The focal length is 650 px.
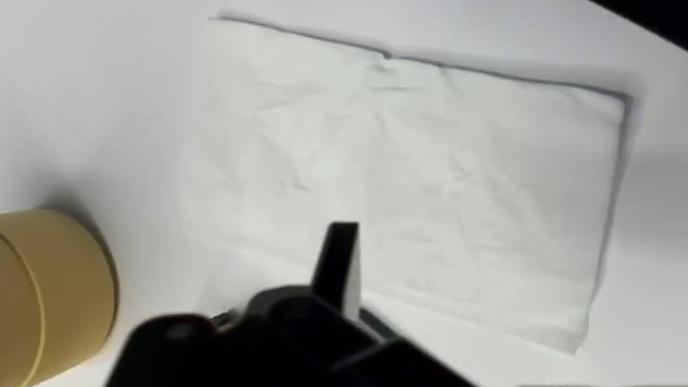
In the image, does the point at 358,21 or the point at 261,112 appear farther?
the point at 261,112

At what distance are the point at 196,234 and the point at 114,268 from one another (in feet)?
0.206

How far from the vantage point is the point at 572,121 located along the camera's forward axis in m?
0.256

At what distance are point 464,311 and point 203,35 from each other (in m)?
0.187

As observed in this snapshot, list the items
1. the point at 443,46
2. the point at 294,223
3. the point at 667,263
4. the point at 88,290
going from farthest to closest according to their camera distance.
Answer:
the point at 88,290
the point at 294,223
the point at 443,46
the point at 667,263

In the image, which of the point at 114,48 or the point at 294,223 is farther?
the point at 114,48

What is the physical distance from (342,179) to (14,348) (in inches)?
6.91

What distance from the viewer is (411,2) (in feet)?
0.926

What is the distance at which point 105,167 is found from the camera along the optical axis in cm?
37.4

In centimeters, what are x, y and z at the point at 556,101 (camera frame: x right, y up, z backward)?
(8.7, 3.8, -25.8)

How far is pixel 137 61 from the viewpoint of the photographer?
0.355 meters

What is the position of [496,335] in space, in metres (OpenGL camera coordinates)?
(0.067, -0.062, -0.282)

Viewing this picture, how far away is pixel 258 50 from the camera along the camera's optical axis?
12.54 inches

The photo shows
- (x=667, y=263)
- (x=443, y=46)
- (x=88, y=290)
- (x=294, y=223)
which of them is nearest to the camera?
(x=667, y=263)

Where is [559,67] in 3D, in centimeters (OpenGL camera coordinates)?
(8.8, 5.2, -25.7)

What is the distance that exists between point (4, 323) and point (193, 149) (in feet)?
0.385

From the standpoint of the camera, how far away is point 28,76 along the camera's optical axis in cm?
39.2

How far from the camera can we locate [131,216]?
37.0 centimetres

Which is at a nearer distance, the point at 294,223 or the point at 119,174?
the point at 294,223

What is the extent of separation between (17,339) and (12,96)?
0.150 metres

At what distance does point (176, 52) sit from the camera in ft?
1.122

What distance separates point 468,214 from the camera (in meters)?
0.279
